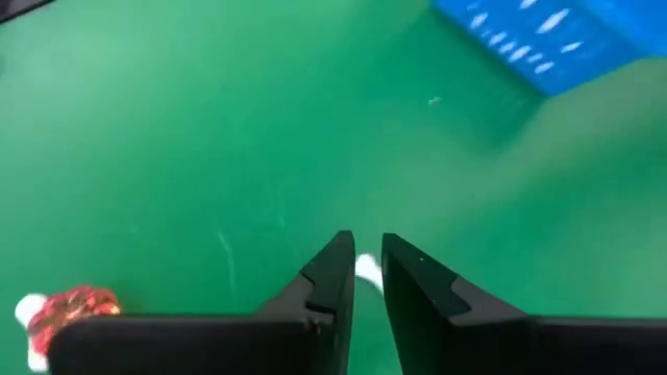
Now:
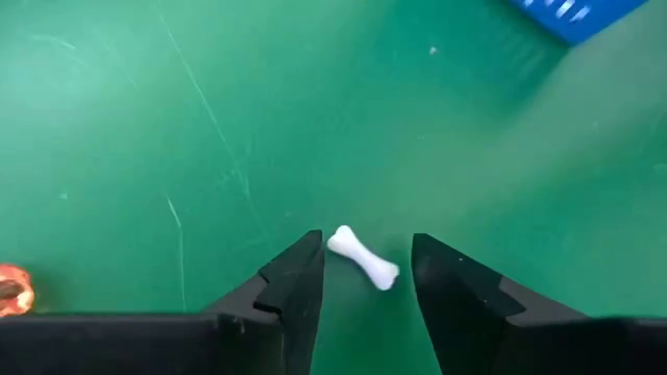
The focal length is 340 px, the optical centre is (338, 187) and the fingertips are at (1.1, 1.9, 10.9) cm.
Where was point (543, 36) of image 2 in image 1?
[524, 88]
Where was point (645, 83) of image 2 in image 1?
[609, 127]
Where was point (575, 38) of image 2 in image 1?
[552, 90]
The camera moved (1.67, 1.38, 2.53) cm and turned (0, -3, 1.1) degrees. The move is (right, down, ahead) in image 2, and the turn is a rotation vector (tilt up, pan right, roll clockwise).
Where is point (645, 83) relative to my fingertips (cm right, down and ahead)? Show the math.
In image 1: (609, 127)
Lens distortion: small
Corrected for the turn = (609, 127) rotated by (0, 3, -1.1) degrees = (638, 119)
Shift in y = 119 - 83 = 36 px
Pixels from centre = 119 - 187 = -68 px
Depth = (focal length * move down - pixels from centre * move ahead) / shift = (340 * 1.38 - (-68) * 2.53) / 36 = (469.2 - (-172.04)) / 36 = 641.24 / 36 = 17.8 cm
Right of the camera ~ 16.3 cm
Down from the camera ~ -5.5 cm
Offset = (right, down, depth) - fingertips = (16.3, -5.5, 17.8) - (1.1, 1.9, 10.9) = (15.2, -7.4, 6.9) cm
Between the fingers? no
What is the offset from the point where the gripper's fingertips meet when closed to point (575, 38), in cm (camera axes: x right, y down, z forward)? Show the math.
In image 1: (552, 90)
Lens distortion: small
Corrected for the turn = (552, 90) rotated by (0, 3, -1.1) degrees = (576, 82)
Shift in y = 82 - 38 = 44 px
Pixels from centre = 82 - 187 = -105 px
Depth = (focal length * move down - pixels from centre * move ahead) / shift = (340 * 1.38 - (-105) * 2.53) / 44 = (469.2 - (-265.65)) / 44 = 734.85 / 44 = 16.7 cm
Right of the camera ~ 11.9 cm
Down from the camera ~ -7.5 cm
Offset = (right, down, depth) - fingertips = (11.9, -7.5, 16.7) - (1.1, 1.9, 10.9) = (10.8, -9.4, 5.8) cm
Between the fingers? no
